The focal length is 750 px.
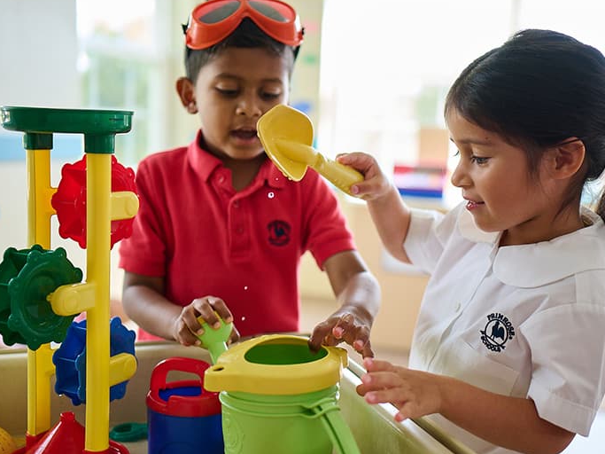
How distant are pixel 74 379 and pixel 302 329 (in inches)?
99.4

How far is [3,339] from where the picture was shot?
23.1 inches

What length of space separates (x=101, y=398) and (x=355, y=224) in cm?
269

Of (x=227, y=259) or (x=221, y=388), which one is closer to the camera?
(x=221, y=388)

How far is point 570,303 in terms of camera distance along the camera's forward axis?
725 mm

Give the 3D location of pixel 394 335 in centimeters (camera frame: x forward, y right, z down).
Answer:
(304, 38, 44)

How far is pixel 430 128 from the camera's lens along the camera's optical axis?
3.48 m

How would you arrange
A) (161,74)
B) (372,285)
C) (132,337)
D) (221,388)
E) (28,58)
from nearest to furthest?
(221,388) < (132,337) < (372,285) < (28,58) < (161,74)

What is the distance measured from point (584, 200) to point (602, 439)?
1615 mm

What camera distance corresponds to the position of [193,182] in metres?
1.12

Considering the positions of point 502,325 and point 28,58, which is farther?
point 28,58

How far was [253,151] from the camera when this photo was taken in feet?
3.59

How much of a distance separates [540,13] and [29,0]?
270 centimetres

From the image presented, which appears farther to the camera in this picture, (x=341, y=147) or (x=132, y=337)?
(x=341, y=147)

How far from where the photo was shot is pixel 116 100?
10.7 feet

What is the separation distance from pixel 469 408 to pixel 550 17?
3.69 metres

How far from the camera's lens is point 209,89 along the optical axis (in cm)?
109

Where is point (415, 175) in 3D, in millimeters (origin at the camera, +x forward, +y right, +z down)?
(3291, 502, -229)

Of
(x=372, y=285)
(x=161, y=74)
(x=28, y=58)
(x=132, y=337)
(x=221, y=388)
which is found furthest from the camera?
(x=161, y=74)

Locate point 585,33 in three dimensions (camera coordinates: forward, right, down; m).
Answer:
(3.91, 1.50, -1.02)

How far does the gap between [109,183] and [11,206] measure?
1820 millimetres

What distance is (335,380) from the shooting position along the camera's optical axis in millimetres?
600

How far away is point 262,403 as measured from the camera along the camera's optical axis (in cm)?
57
